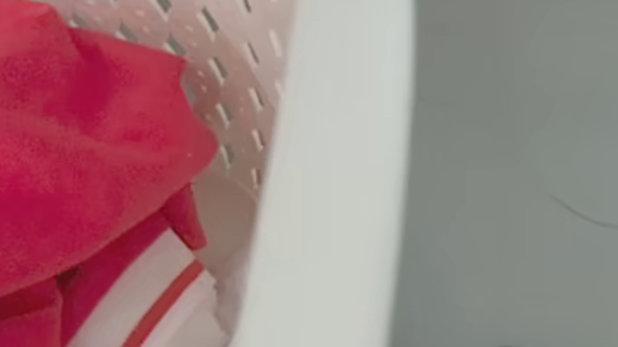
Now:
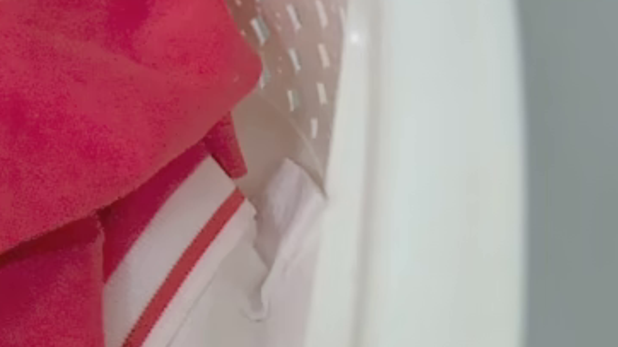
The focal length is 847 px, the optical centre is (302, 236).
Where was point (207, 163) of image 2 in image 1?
[167, 235]
